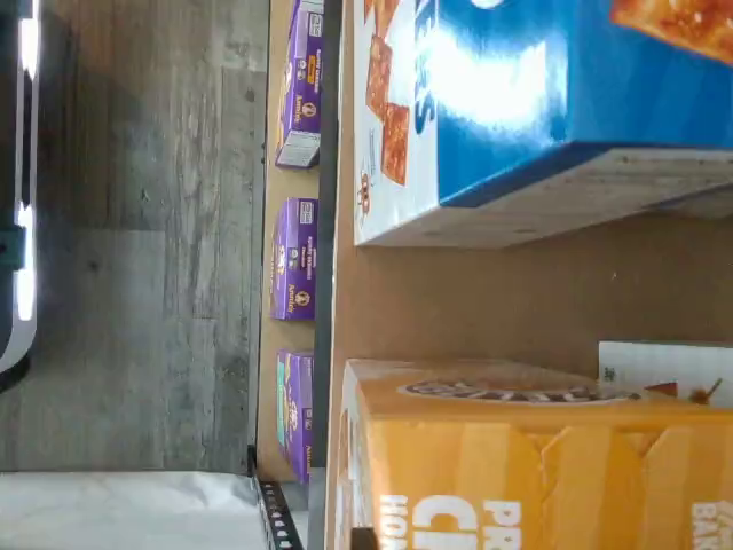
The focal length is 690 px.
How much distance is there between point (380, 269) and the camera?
0.33 metres

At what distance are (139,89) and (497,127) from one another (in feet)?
3.16

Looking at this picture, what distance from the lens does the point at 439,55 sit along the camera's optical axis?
0.656ft

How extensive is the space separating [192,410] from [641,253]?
2.572 feet

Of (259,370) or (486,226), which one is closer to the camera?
(486,226)

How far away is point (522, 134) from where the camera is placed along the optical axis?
0.14 m

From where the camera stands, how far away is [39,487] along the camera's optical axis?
0.92 m

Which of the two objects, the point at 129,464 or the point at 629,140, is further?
the point at 129,464

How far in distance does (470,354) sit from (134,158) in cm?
80.3

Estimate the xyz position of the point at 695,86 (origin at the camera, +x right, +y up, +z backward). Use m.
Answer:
(0.057, 0.036, -0.124)

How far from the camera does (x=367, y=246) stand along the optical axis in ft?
1.08

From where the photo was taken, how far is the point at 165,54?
3.348ft

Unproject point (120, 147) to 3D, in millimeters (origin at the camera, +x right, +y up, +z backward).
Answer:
(-368, 202, -1000)

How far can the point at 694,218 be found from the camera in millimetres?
368

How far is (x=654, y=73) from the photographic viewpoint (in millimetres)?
124

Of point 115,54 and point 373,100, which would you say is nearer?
point 373,100

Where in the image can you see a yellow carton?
(527, 470)

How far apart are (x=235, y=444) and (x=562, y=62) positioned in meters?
0.96
